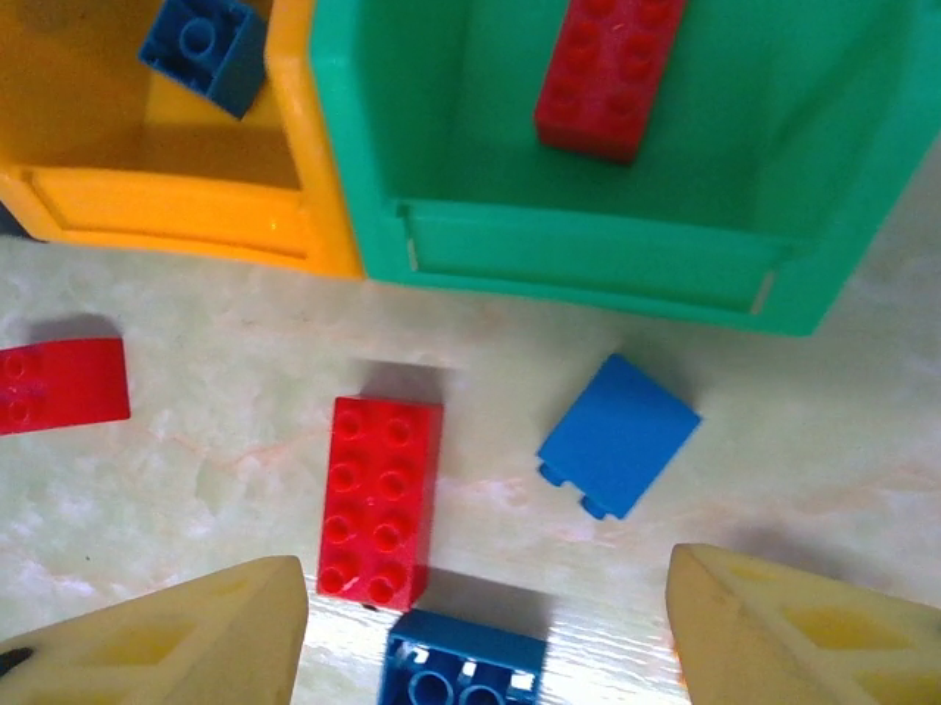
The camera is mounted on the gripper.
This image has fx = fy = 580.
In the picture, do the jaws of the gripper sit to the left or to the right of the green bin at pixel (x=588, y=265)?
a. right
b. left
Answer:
b. left
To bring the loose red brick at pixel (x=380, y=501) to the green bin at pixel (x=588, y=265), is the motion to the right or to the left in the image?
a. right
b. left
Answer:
a. right
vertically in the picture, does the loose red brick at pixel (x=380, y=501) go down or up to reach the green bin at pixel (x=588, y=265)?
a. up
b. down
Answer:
a. up
